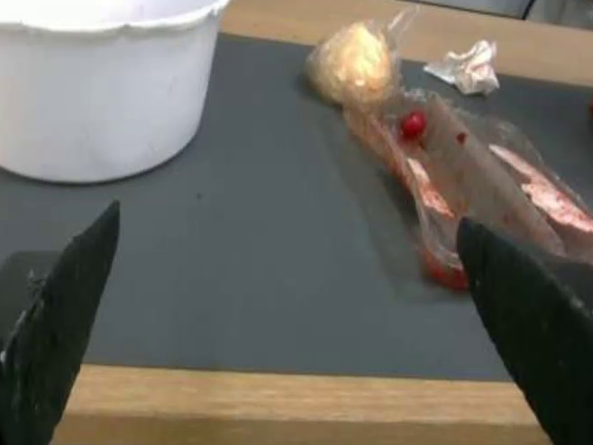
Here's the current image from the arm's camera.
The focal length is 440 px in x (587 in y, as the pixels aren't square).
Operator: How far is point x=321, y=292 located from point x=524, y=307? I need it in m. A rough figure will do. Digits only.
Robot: 0.18
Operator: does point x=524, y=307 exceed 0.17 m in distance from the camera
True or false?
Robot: False.
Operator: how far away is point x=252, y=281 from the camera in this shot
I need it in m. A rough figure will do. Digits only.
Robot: 0.27
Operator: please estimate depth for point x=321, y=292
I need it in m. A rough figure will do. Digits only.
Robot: 0.27
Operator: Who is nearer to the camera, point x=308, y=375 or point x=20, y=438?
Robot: point x=20, y=438
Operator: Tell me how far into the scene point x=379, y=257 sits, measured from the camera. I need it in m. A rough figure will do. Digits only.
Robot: 0.31
